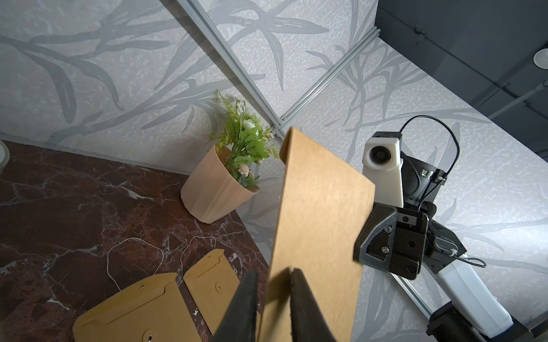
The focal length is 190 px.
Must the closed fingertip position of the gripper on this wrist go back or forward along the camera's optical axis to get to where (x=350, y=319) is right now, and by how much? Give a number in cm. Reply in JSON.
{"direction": "forward", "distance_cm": 5.8}

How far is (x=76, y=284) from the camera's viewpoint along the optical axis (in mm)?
281

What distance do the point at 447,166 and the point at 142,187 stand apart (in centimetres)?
100.1

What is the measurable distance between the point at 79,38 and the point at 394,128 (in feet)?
3.07

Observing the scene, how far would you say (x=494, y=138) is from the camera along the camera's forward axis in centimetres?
66.4

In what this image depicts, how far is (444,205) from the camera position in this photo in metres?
0.68

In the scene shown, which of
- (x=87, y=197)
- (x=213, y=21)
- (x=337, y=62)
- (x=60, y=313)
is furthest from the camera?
(x=337, y=62)

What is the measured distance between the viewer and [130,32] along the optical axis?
36.2cm

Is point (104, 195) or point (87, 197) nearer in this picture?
point (87, 197)

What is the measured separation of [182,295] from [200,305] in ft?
0.16

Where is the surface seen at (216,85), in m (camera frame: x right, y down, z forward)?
(-0.169, -0.235, 0.570)

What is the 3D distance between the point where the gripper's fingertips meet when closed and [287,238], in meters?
0.02

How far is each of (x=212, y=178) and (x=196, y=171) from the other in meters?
0.07

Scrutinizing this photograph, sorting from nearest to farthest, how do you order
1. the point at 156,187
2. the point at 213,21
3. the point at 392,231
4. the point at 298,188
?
the point at 298,188, the point at 392,231, the point at 213,21, the point at 156,187

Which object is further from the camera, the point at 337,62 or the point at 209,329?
the point at 337,62

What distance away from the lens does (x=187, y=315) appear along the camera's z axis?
1.252ft

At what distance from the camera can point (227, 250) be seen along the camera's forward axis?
2.042ft

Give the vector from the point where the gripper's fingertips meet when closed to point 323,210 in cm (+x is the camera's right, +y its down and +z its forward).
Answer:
(3.2, -2.7, 2.4)

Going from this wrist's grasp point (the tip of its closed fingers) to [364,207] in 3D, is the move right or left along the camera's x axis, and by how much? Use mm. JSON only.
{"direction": "right", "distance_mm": 81}

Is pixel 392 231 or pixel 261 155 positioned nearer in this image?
pixel 392 231

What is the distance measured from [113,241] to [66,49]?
0.33 meters

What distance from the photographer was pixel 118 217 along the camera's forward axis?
0.40m

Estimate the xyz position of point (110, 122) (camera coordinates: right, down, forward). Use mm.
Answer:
(-388, -106, 457)

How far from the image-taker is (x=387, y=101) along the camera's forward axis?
0.80m

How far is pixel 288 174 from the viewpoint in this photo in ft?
0.31

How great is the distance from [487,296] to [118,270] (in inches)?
24.97

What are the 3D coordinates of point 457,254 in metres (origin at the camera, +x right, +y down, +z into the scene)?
(0.274, 0.117, 0.284)
